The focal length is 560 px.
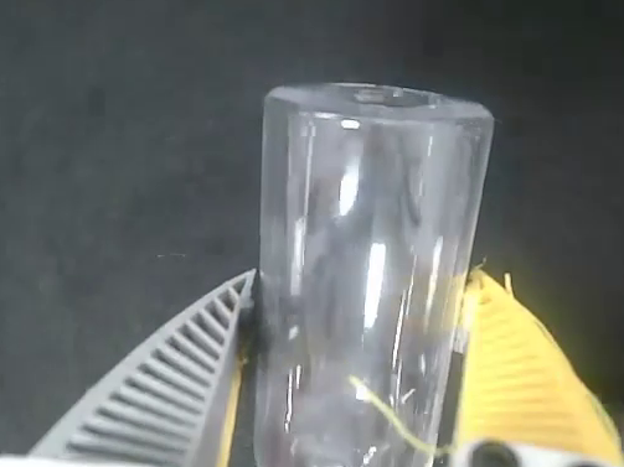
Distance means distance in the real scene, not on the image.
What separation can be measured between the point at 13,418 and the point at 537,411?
0.236m

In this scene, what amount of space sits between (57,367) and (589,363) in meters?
0.212

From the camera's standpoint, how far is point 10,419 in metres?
0.252

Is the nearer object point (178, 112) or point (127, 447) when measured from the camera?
point (127, 447)

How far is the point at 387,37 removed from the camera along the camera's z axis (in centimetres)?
18.2

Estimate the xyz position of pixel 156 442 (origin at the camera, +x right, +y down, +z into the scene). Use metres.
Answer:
(-0.024, 0.032, 0.088)

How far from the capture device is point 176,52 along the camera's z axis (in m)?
0.189

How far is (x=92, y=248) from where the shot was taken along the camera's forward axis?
0.216m

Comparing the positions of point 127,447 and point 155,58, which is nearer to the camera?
point 127,447

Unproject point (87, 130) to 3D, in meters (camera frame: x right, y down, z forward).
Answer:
(-0.079, -0.036, 0.201)

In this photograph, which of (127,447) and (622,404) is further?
(622,404)

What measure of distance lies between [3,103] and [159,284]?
0.276 feet

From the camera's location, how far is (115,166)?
0.204 metres

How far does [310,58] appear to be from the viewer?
187 mm

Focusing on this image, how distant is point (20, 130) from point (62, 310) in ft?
0.233

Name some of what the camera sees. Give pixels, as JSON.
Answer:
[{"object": "clear bottle", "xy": [375, 217]}]

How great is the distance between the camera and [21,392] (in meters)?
0.245

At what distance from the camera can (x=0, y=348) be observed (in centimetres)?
23.8
